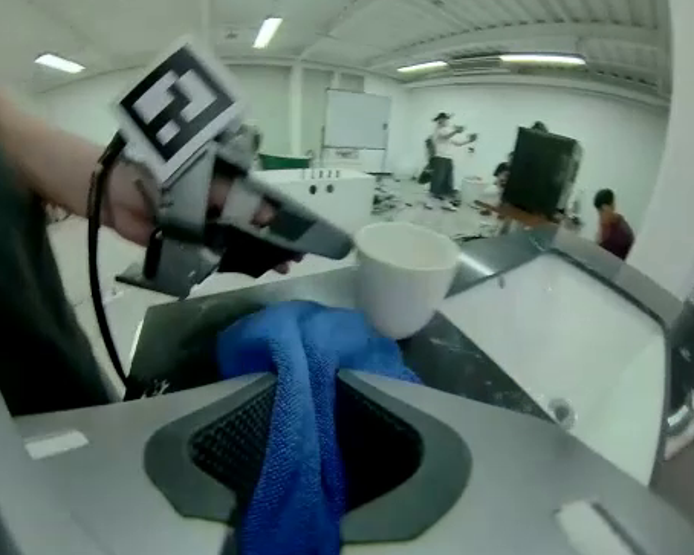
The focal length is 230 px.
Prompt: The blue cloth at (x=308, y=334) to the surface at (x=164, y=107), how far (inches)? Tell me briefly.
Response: Approximately 5.5 inches.

